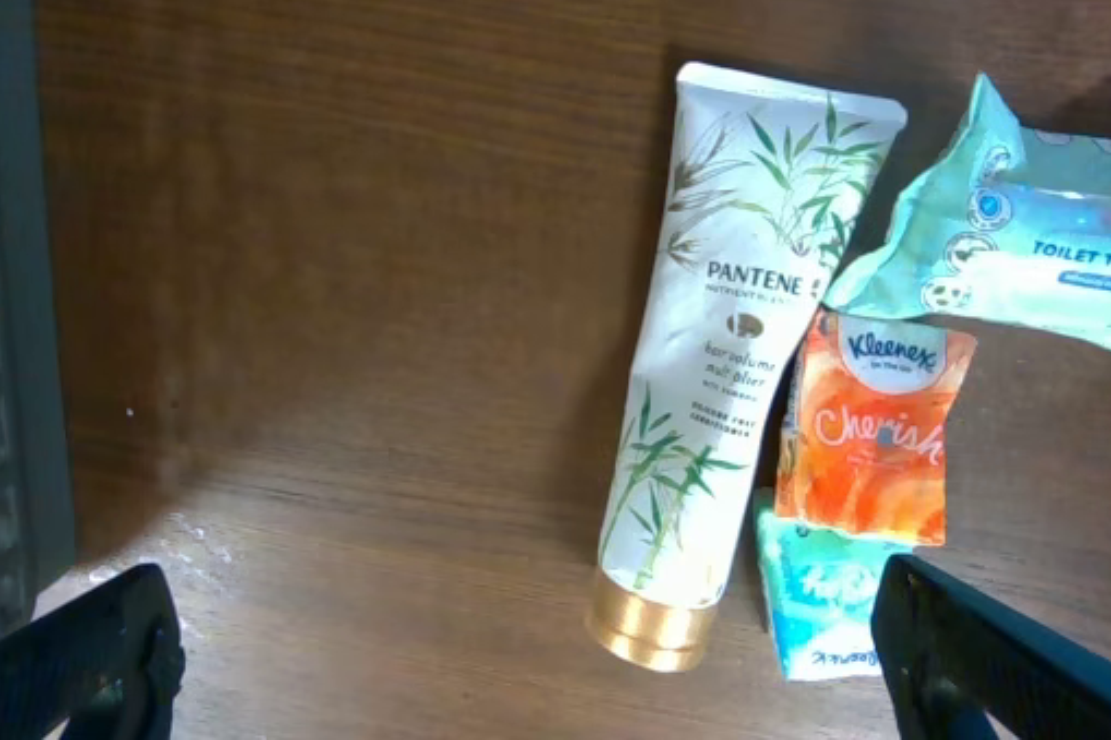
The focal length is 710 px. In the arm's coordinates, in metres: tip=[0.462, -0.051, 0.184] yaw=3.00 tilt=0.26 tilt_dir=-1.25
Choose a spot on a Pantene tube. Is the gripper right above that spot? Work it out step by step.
Pantene tube: pixel (782, 142)
Where the gripper would land: (586, 329)
Gap right in the image ≈ 0.064 m
Gap up in the image ≈ 0.070 m
Image right, in the arm's axes = (cos(yaw), sin(yaw)) = (cos(3.00), sin(3.00)) = (-0.990, 0.141)
Image up, in the arm's axes = (-sin(yaw), cos(yaw)) = (-0.141, -0.990)
Move = gap right · image right + gap up · image up = 0.064 · (-0.990, 0.141) + 0.070 · (-0.141, -0.990) = (-0.073, -0.060) m
Goal = tip + move = (0.462, -0.051) + (-0.073, -0.060) = (0.389, -0.111) m
Length of the move = √((-0.073)² + (-0.060)²) = 0.094 m
Lined up (within 0.02 m)? 0.094 ≥ 0.02, so no
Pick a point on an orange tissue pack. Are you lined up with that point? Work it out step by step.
Orange tissue pack: pixel (880, 367)
Where the gripper would land: (586, 329)
Gap right in the image ≈ 0.101 m
Gap up in the image ≈ -0.004 m
Image right, in the arm's axes = (cos(yaw), sin(yaw)) = (cos(3.00), sin(3.00)) = (-0.990, 0.141)
Image up, in the arm's axes = (-sin(yaw), cos(yaw)) = (-0.141, -0.990)
Move = gap right · image right + gap up · image up = 0.101 · (-0.990, 0.141) + (-0.004) · (-0.141, -0.990) = (-0.099, 0.018) m
Goal = tip + move = (0.462, -0.051) + (-0.099, 0.018) = (0.363, -0.033) m
Length of the move = √((-0.099)² + 0.018²) = 0.101 m
Lined up (within 0.02 m)? 0.101 ≥ 0.02, so no
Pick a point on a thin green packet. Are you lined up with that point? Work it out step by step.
Thin green packet: pixel (1059, 230)
Where the gripper would land: (586, 329)
Gap right in the image ≈ 0.142 m
Gap up in the image ≈ 0.044 m
Image right, in the arm's axes = (cos(yaw), sin(yaw)) = (cos(3.00), sin(3.00)) = (-0.990, 0.141)
Image up, in the arm's axes = (-sin(yaw), cos(yaw)) = (-0.141, -0.990)
Move = gap right · image right + gap up · image up = 0.142 · (-0.990, 0.141) + 0.044 · (-0.141, -0.990) = (-0.147, -0.024) m
Goal = tip + move = (0.462, -0.051) + (-0.147, -0.024) = (0.315, -0.075) m
Length of the move = √((-0.147)² + (-0.024)²) = 0.149 m
Lined up (within 0.02 m)? 0.149 ≥ 0.02, so no
